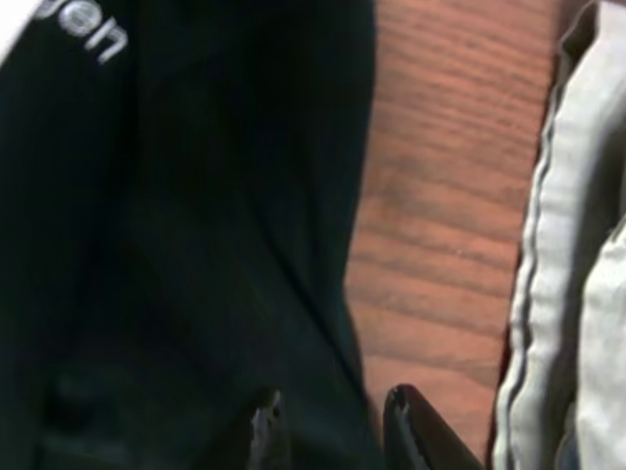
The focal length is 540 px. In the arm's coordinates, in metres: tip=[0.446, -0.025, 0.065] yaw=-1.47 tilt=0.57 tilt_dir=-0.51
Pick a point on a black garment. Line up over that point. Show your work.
Black garment: at (102, 292)
Going straight down, the gripper lands at: (263, 344)
Error right in the image ≈ -0.041 m
Error up in the image ≈ 0.015 m
Image right, in the arm's axes = (cos(yaw), sin(yaw)) = (cos(-1.47), sin(-1.47)) = (0.101, -0.995)
Image up, in the arm's axes = (-sin(yaw), cos(yaw)) = (0.995, 0.101)
Move = error right · image right + error up · image up = -0.041 · (0.101, -0.995) + 0.015 · (0.995, 0.101) = (0.011, 0.042) m
Target = tip + move = (0.446, -0.025) + (0.011, 0.042) = (0.457, 0.017) m
Distance to move = √(0.011² + 0.042²) = 0.043 m
Lined up already (within 0.02 m)? 0.043 ≥ 0.02, so no
